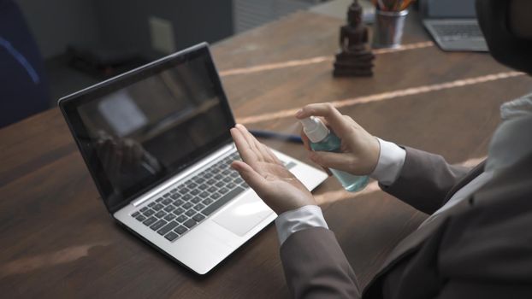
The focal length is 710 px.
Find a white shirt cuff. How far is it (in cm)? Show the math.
Pixel: (298, 221)
Edge pixels: (277, 229), (322, 213)
Size in the image = √((322 − 277)² + (229 − 213)²) = 48 px
True size ≈ 7.1 cm
Distance from the camera = focal length × true size / size in the image = 710 × 7.1 / 48 = 105.0 cm
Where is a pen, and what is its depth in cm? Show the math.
Pixel: (276, 136)
Edge pixels: (250, 131), (302, 140)
Size in the image = √((302 − 250)² + (140 − 131)²) = 53 px
True size ≈ 10.3 cm
Distance from the camera = focal length × true size / size in the image = 710 × 10.3 / 53 = 138.0 cm
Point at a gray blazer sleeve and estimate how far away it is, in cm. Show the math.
Pixel: (425, 180)
Edge pixels: (382, 190), (469, 168)
Size in the image = √((469 − 382)² + (190 − 168)²) = 90 px
True size ≈ 14.8 cm
Distance from the camera = focal length × true size / size in the image = 710 × 14.8 / 90 = 116.8 cm
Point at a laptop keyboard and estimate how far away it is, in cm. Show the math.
Pixel: (192, 200)
Edge pixels: (146, 225), (238, 172)
Size in the image = √((238 − 146)² + (225 − 172)²) = 106 px
True size ≈ 17.6 cm
Distance from the camera = focal length × true size / size in the image = 710 × 17.6 / 106 = 117.9 cm
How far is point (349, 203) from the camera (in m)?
1.207
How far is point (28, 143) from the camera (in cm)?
135.4
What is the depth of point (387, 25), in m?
1.740
